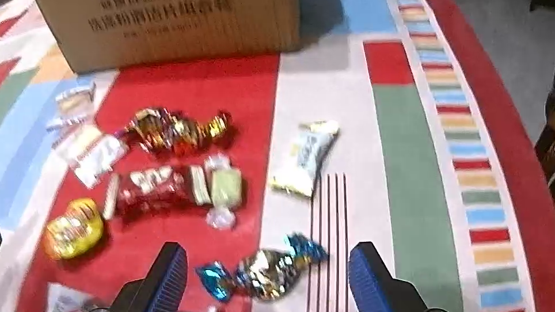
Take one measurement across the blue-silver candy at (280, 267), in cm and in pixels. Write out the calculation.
True span ≈ 6.3 cm
Edges: (209, 292), (326, 251)
Apparent span = √((326 - 209)² + (292 - 251)²) = 124 px
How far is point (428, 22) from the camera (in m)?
0.302
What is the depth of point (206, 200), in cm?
20.2
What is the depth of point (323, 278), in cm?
17.1
